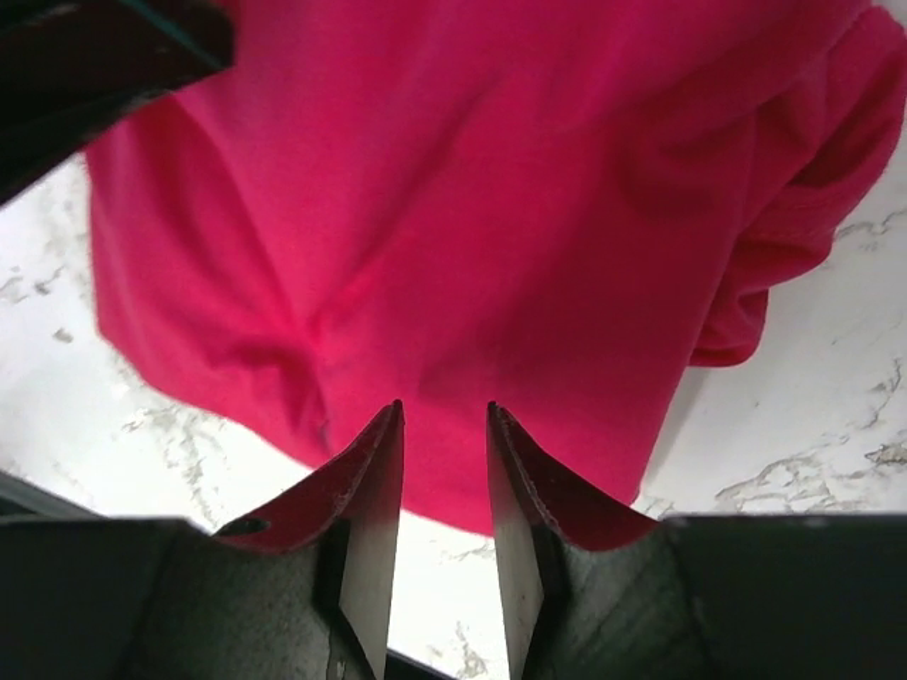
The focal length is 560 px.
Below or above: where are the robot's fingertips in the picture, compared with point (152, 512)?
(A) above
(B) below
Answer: A
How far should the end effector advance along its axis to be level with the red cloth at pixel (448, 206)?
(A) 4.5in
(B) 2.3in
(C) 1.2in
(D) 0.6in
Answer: C
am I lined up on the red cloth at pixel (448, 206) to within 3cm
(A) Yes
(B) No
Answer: B
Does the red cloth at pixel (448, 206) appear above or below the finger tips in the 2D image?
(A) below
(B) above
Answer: B
